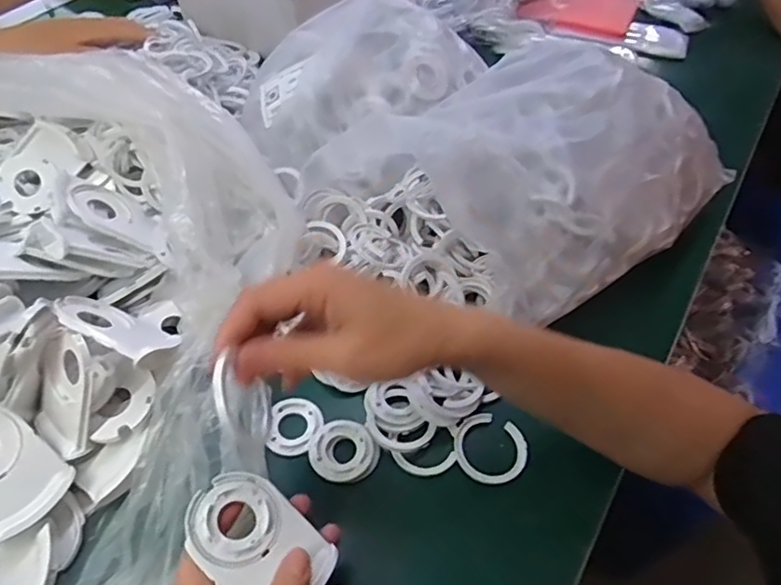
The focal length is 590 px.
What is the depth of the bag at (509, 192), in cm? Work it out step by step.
Edges: (303, 256), (676, 89)
True size ≈ 35.2 cm
Size in the image = √((676 - 303)² + (256 - 89)²) = 409 px
Depth = focal length × true size / size in the image = 590 × 35.2 / 409 = 50.8 cm
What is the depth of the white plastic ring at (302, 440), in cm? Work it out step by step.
Edges: (295, 397), (295, 456)
True size ≈ 4.3 cm
Size in the image = 456 - 397 = 59 px
Depth = focal length × true size / size in the image = 590 × 4.3 / 59 = 43.0 cm
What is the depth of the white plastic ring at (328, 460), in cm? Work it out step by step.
Edges: (307, 451), (380, 451)
True size ≈ 5.1 cm
Size in the image = 380 - 307 = 73 px
Depth = focal length × true size / size in the image = 590 × 5.1 / 73 = 41.2 cm
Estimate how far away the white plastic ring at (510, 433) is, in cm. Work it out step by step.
Edges: (453, 449), (528, 449)
True size ≈ 5.3 cm
Size in the image = 528 - 453 = 75 px
Depth = focal length × true size / size in the image = 590 × 5.3 / 75 = 41.7 cm
